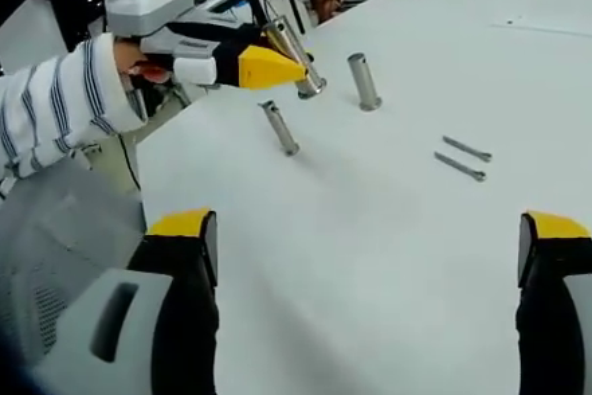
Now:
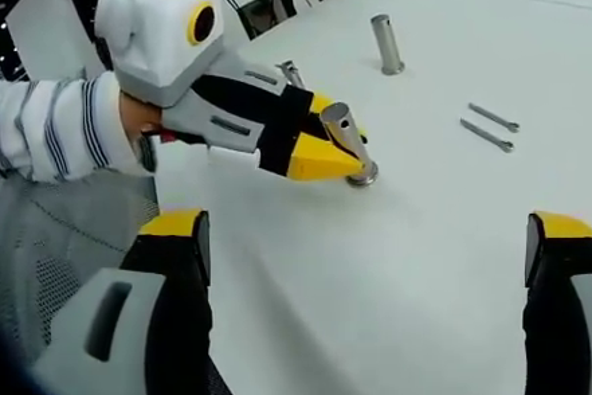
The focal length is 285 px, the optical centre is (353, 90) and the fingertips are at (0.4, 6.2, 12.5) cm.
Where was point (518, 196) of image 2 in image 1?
[492, 222]
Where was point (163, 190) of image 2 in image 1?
[151, 214]
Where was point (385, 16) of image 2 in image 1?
[361, 55]
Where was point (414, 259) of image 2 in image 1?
[395, 284]
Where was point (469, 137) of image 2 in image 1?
[443, 168]
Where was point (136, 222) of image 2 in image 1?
[125, 250]
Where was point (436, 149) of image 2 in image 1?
[413, 182]
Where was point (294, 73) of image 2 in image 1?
[275, 112]
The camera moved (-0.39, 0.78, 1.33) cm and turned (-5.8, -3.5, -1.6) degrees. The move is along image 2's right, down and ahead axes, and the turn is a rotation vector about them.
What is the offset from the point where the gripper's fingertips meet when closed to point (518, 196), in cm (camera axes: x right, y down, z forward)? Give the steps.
Same point in image 1: (492, 222)
Lens distortion: too large to triangulate
Estimated depth ≈ 15.0 cm
Right of the camera ≈ 10.5 cm
Down from the camera ≈ 6.7 cm
From the fingertips = (right, down, depth) - fingertips = (10.5, 6.7, 15.0) - (0.4, 6.2, 12.5) = (10.1, 0.5, 2.5) cm
Between the fingers? no
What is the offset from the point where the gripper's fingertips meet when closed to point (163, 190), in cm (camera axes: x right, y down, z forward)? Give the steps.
Same point in image 1: (151, 214)
Lens distortion: too large to triangulate
Estimated depth ≈ 25.8 cm
Right of the camera ≈ -21.8 cm
Down from the camera ≈ 11.4 cm
From the fingertips = (right, down, depth) - fingertips = (-21.8, 11.4, 25.8) - (0.4, 6.2, 12.5) = (-22.2, 5.2, 13.3) cm
Between the fingers? no
